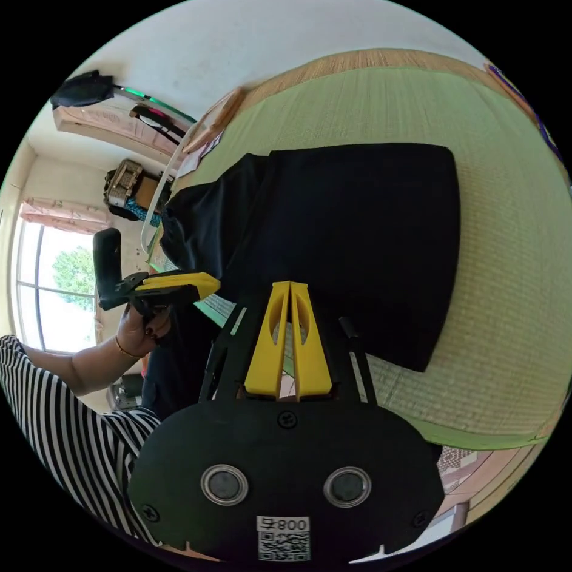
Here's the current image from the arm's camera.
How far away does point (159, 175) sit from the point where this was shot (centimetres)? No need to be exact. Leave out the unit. 147
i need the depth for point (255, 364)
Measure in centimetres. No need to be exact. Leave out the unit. 7
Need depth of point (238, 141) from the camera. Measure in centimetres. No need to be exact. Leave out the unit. 38
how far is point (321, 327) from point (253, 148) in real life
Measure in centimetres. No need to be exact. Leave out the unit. 44
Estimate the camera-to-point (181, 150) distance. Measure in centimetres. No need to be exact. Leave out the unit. 64
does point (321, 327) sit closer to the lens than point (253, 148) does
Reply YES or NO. YES
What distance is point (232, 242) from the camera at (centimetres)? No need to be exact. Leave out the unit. 24
